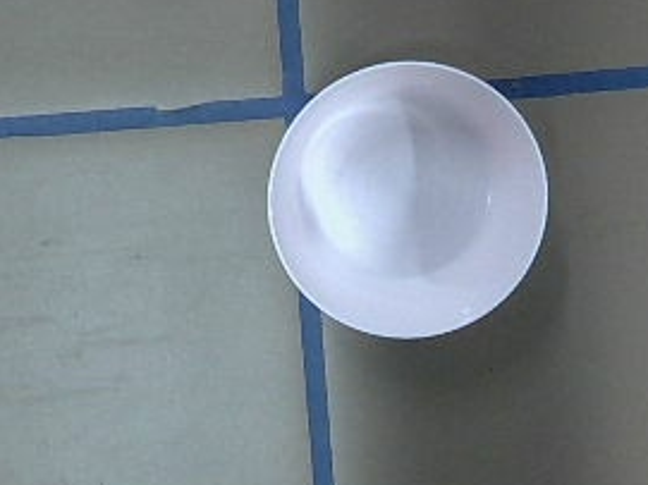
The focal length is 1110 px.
distance camera the spot at pixel column 438, row 388
Round it. Write numbers in words. fifty-three centimetres
Work out how far the spot at pixel column 395, row 297 is from the camera's viewpoint. Round it. Write numbers in words. fifty-one centimetres
How far does the spot at pixel column 8, row 201 lie from the point of view of this shot? Round it. Write numbers in words. fifty-one centimetres
Camera distance of the spot at pixel column 364, row 130? Round it. Write numbers in words. fifty-one centimetres
Please determine how far apart the spot at pixel column 395, row 297 and the spot at pixel column 383, row 481 are. Round it. Write numbers in words. ten centimetres
Distance from the spot at pixel column 364, row 130 to the spot at pixel column 453, row 168? Round it. Write numbers in words. four centimetres
Tell me the distance from the viewpoint to the spot at pixel column 608, row 347. Round it. Write numbers in words. fifty-three centimetres
is the spot at pixel column 383, row 481 further away than 90 centimetres from cam
Write 1 for yes and 0 for no. 0
